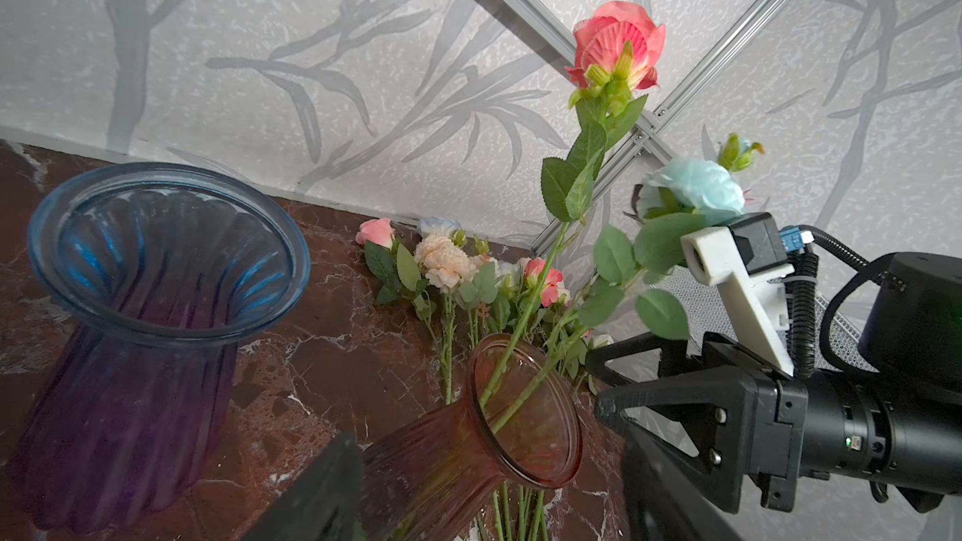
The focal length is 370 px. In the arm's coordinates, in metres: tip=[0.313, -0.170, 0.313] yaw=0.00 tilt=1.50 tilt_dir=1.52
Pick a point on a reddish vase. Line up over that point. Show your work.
Reddish vase: pixel (434, 469)
Going straight down, the gripper lands: below the picture
Gap right in the picture: about 0.075 m
Gap up in the picture: about 0.089 m
Picture right, in the arm's axes = (cos(yaw), sin(yaw)) = (cos(0.00), sin(0.00)) = (1.000, 0.000)
Picture up, in the arm's axes = (-sin(yaw), cos(yaw)) = (0.000, 1.000)
Move = gap right * picture right + gap up * picture up = 0.075 * (1.000, 0.000) + 0.089 * (0.000, 1.000) = (0.075, 0.089) m
Target = tip + move = (0.313, -0.170) + (0.075, 0.089) = (0.388, -0.081) m
Length of the move = sqrt(0.075^2 + 0.089^2) = 0.116 m
Already lined up (within 0.02 m)? 0.116 >= 0.02, so no
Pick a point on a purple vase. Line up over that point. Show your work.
Purple vase: pixel (169, 255)
Going straight down, the gripper lands: below the picture
Gap right in the picture: about -0.127 m
Gap up in the picture: about 0.114 m
Picture right, in the arm's axes = (cos(yaw), sin(yaw)) = (cos(0.00), sin(0.00)) = (1.000, 0.000)
Picture up, in the arm's axes = (-sin(yaw), cos(yaw)) = (0.000, 1.000)
Move = gap right * picture right + gap up * picture up = -0.127 * (1.000, 0.000) + 0.114 * (0.000, 1.000) = (-0.127, 0.114) m
Target = tip + move = (0.313, -0.170) + (-0.127, 0.114) = (0.186, -0.056) m
Length of the move = sqrt((-0.127)^2 + 0.114^2) = 0.171 m
Already lined up (within 0.02 m)? 0.171 >= 0.02, so no
